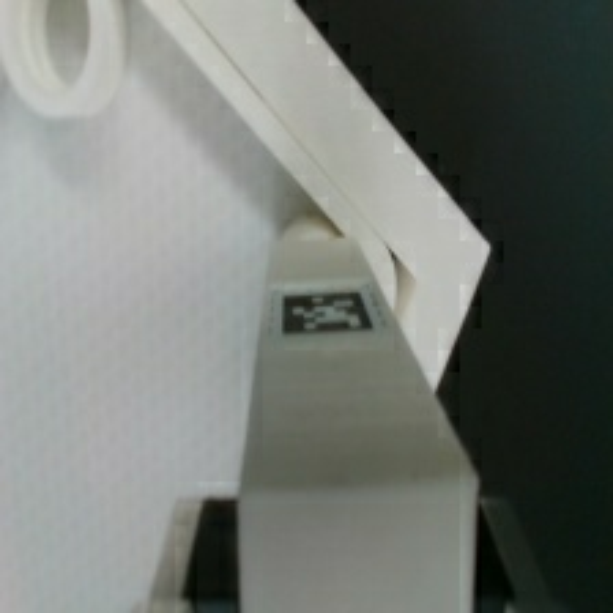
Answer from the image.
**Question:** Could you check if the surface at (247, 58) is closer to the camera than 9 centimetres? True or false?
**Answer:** False.

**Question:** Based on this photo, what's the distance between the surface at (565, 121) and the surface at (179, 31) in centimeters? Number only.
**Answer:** 15.8

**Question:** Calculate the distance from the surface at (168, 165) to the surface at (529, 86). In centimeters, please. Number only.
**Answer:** 15.0

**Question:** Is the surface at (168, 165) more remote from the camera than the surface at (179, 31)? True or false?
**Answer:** True.

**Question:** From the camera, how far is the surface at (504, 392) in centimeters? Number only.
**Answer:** 19.9

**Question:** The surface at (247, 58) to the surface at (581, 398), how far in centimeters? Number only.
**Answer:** 17.4

